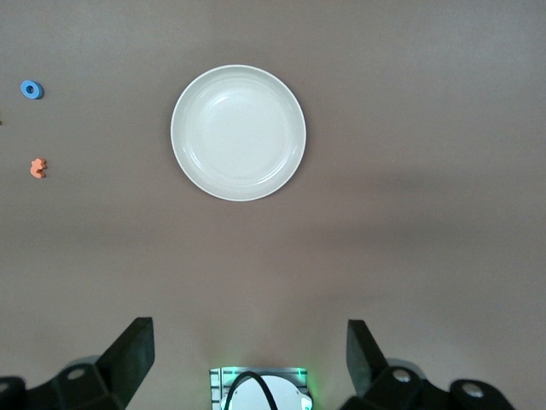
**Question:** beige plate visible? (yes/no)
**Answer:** Yes

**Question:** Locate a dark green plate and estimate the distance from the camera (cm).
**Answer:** Not visible

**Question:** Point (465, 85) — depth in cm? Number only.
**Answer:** 49.2

